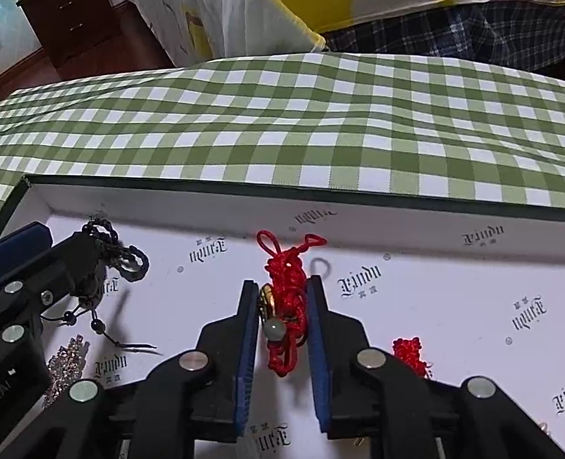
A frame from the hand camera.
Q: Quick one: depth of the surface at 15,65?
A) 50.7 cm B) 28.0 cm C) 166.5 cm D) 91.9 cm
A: C
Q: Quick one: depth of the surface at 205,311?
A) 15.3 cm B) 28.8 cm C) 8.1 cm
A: A
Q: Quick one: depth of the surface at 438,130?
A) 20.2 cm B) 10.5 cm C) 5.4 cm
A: A
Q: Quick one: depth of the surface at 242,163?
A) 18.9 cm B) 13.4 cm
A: A
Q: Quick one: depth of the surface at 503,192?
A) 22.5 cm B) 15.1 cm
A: B
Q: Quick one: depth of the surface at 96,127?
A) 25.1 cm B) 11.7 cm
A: A
